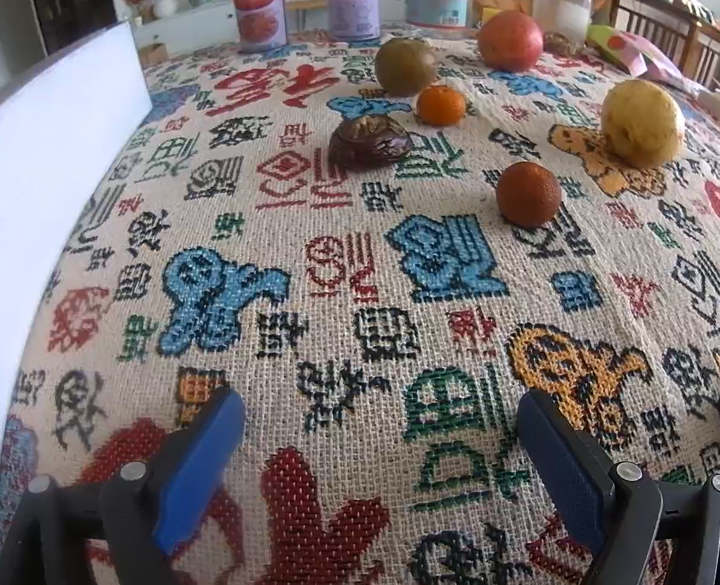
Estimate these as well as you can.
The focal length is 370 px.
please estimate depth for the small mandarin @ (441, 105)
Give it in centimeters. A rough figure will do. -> 21 cm.
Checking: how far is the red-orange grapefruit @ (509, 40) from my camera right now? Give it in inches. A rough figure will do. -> 11 in.
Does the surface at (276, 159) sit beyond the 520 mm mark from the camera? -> No.
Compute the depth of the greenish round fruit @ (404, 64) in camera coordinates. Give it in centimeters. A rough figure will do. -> 23 cm.
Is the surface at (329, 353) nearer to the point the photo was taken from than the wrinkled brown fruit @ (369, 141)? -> Yes.
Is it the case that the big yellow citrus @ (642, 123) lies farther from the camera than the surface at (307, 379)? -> Yes.
